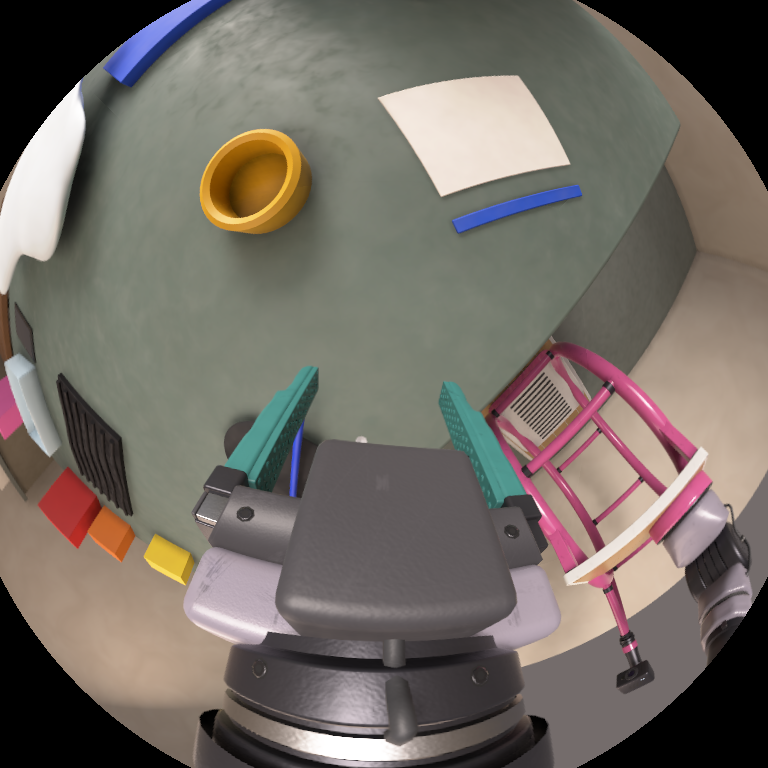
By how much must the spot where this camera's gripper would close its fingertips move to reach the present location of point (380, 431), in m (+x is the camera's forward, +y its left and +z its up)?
(0.212, 0.003, -0.070)

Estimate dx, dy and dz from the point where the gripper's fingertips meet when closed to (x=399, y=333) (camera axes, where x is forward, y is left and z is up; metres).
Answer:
(0.146, -0.022, 0.063)

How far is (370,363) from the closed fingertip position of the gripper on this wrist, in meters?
0.165

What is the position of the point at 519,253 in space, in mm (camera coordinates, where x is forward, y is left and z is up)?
(269, -172, 166)

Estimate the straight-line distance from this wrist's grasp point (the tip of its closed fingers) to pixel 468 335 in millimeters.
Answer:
197

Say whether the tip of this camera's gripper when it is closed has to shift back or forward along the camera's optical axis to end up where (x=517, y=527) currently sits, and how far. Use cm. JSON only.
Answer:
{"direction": "back", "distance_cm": 11.3}

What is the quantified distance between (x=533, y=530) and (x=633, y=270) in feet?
6.047

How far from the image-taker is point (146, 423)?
0.365 m

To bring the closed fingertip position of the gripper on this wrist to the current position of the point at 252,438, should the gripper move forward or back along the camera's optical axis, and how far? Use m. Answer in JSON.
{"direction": "back", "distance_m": 0.078}

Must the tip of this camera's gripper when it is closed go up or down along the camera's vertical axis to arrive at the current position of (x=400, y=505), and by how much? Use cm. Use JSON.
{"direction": "down", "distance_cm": 1.8}

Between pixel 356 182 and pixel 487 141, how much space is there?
0.174m

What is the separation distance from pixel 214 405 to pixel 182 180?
0.346m

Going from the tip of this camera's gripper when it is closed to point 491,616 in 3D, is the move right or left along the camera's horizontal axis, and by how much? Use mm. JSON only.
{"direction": "right", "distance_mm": 16}

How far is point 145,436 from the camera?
0.380m

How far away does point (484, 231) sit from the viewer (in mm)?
257

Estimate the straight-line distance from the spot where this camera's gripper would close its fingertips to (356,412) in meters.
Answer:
0.203

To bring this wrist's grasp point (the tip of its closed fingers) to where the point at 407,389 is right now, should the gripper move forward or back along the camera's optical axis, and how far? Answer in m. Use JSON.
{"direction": "forward", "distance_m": 0.182}

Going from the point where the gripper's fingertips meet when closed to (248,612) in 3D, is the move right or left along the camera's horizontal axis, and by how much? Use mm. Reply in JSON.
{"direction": "left", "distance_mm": 22}

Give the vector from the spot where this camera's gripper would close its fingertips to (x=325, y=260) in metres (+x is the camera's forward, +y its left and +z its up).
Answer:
(0.101, 0.065, 0.143)

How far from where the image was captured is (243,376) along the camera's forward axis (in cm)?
33.1
